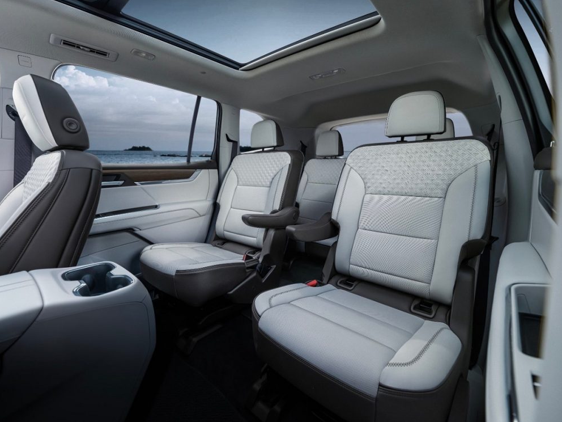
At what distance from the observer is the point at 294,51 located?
2.57 m

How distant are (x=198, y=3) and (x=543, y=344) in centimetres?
269

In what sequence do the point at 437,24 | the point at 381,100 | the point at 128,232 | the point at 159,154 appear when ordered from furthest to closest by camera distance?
the point at 381,100, the point at 159,154, the point at 128,232, the point at 437,24

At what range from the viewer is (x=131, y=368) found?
1.15 metres

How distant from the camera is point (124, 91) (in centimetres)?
361

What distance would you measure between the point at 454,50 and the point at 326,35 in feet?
3.62

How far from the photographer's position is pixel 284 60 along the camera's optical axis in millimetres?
2705

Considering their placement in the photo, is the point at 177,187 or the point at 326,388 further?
the point at 177,187

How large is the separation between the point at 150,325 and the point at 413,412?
102 centimetres

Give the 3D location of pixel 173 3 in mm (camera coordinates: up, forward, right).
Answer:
(1498, 2058, -778)

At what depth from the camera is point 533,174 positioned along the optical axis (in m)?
1.38

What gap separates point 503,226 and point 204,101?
300cm

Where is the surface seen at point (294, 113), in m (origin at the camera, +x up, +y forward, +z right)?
(1.47, 4.29, 0.21)

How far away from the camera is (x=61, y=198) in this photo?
1325mm

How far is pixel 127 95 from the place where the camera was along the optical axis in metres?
4.97

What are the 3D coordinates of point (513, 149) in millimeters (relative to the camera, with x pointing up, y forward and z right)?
(339, 1568, 1283)

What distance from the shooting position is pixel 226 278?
1.83 m

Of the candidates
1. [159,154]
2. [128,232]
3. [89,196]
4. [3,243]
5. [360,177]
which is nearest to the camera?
[3,243]

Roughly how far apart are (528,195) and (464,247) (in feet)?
1.73

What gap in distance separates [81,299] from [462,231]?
1581 millimetres

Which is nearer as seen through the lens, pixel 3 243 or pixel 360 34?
pixel 3 243

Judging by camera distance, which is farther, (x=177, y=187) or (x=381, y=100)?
(x=381, y=100)

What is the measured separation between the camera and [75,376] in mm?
974
